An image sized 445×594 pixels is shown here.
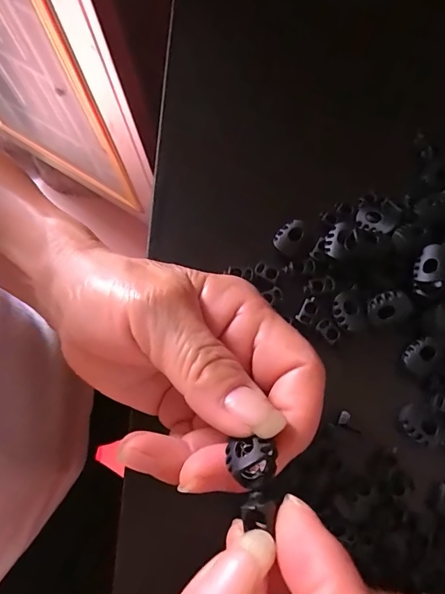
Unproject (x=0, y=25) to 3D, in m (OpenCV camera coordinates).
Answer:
(-0.305, -0.371, 0.641)

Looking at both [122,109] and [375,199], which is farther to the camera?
[122,109]

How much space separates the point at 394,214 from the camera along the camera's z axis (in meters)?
0.22

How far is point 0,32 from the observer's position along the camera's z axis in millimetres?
658

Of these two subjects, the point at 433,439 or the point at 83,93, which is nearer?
the point at 433,439

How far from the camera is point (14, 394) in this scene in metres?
0.29

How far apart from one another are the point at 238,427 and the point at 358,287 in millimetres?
116

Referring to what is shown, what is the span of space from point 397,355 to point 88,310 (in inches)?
5.83

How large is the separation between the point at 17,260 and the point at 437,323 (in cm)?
20.6

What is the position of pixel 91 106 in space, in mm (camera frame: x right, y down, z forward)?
(-185, -268, 646)

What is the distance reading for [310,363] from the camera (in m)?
0.15

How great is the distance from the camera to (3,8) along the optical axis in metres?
0.59

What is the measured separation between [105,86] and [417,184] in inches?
18.36

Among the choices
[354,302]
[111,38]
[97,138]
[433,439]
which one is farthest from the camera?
[97,138]

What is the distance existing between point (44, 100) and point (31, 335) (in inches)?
21.84

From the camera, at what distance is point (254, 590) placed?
99 millimetres

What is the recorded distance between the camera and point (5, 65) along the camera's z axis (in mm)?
731

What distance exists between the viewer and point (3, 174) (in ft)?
0.80

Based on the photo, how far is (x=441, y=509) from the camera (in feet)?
0.60

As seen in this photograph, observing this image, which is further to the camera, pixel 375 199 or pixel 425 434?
pixel 375 199

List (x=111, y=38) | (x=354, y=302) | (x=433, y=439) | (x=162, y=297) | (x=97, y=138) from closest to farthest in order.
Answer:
(x=162, y=297), (x=433, y=439), (x=354, y=302), (x=111, y=38), (x=97, y=138)

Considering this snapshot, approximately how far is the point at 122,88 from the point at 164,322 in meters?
0.50

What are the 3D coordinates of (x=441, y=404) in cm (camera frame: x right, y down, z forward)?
(10.7, 5.3, 20.0)
